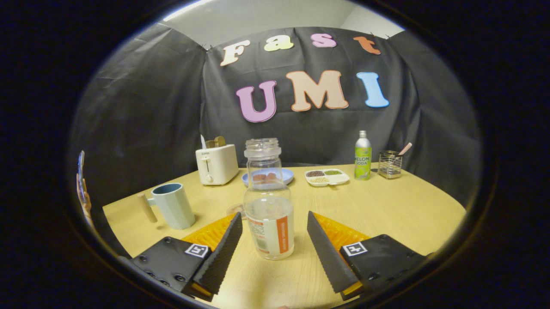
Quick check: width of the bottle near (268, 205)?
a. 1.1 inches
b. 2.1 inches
b.

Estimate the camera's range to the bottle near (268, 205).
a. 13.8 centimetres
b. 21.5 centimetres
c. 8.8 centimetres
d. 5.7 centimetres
a.

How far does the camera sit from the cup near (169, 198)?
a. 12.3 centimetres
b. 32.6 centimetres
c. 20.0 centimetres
c.

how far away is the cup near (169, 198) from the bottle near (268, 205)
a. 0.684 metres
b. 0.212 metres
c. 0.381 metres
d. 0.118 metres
b.

